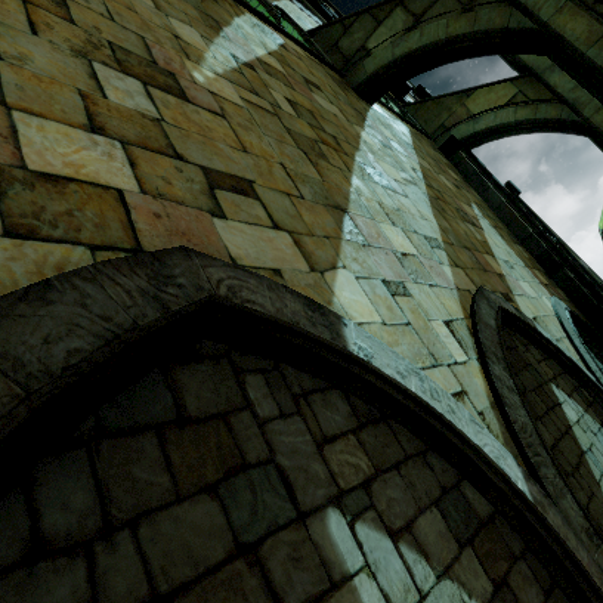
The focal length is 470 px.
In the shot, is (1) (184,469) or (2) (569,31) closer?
(1) (184,469)

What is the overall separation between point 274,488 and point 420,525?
0.83 meters

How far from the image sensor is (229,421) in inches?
76.3

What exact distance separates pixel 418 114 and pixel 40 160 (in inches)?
487

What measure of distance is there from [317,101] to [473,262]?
120 inches

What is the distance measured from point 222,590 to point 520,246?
10632mm

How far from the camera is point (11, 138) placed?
204 centimetres

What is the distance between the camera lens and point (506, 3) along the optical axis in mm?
6880

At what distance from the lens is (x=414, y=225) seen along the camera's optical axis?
538 centimetres

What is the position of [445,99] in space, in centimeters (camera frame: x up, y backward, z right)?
(555, -1209, 397)

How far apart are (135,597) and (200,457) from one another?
45 cm

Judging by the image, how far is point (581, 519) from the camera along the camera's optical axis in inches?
123

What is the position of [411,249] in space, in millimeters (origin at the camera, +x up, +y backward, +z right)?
(553, -4717, 1142)

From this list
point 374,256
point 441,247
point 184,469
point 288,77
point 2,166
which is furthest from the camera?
point 288,77

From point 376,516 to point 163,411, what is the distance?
3.38ft

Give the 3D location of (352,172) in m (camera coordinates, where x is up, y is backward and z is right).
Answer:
(1.45, -5.09, 0.58)

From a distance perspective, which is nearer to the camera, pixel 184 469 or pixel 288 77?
pixel 184 469

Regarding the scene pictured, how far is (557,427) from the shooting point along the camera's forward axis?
4341mm

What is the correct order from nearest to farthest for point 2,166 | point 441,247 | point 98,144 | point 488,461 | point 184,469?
point 184,469 < point 2,166 < point 98,144 < point 488,461 < point 441,247

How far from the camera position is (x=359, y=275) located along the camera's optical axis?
136 inches

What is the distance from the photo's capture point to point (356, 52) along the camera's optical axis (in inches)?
345

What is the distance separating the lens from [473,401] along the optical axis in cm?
337

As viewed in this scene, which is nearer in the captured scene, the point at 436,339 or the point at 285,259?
the point at 285,259
